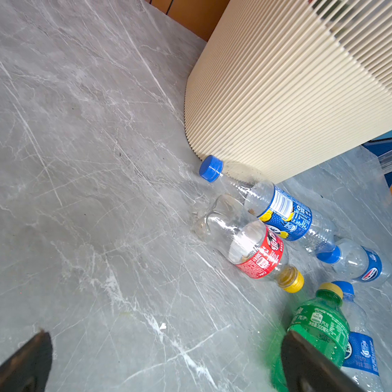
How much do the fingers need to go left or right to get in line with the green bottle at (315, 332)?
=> 17.9 cm right
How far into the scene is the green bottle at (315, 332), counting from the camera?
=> approximately 28.5 cm
